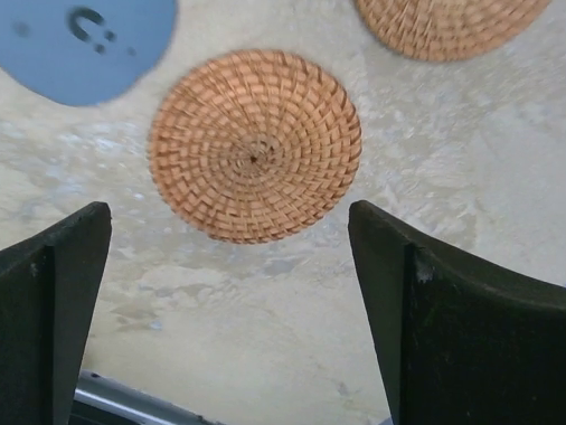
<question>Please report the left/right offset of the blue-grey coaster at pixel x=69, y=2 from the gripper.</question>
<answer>68 mm left.</answer>
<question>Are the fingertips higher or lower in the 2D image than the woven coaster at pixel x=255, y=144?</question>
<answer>Lower.</answer>
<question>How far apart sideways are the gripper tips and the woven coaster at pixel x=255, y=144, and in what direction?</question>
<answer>13 mm right.</answer>
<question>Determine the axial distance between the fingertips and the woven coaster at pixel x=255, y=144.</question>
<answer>65 mm.</answer>
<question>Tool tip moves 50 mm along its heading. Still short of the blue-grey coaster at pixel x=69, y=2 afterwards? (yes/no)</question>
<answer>Yes.</answer>
